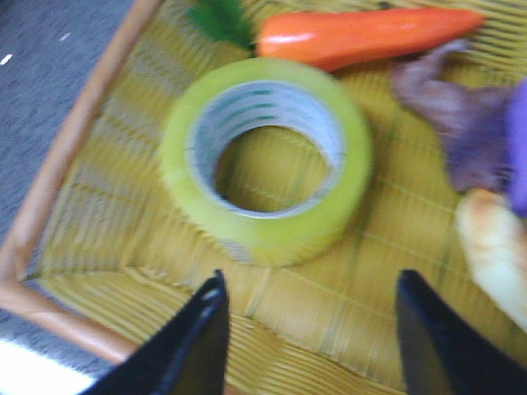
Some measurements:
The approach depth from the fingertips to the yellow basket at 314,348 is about 11.4cm.
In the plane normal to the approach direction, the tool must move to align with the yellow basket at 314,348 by 0.5cm to the right and 10.7cm down.
